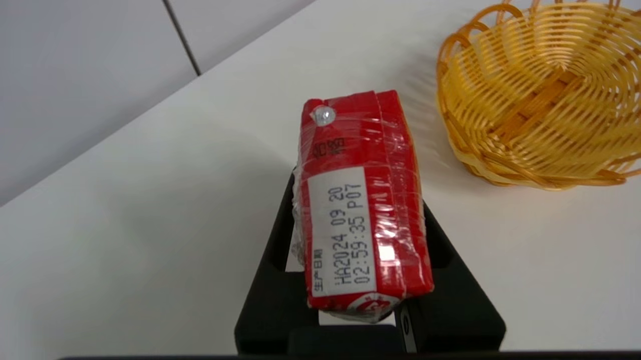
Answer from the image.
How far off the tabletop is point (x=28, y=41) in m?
0.073 m
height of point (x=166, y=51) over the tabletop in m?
0.027 m
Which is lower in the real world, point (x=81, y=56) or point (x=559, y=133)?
Point (x=559, y=133)
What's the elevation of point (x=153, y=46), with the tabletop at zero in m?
0.035 m
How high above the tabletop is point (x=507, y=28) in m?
0.045 m
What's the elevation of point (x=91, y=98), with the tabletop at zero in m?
0.026 m
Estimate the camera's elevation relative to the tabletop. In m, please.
0.182 m
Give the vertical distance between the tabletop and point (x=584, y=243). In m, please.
0.000 m
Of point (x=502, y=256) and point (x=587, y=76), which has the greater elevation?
Point (x=587, y=76)
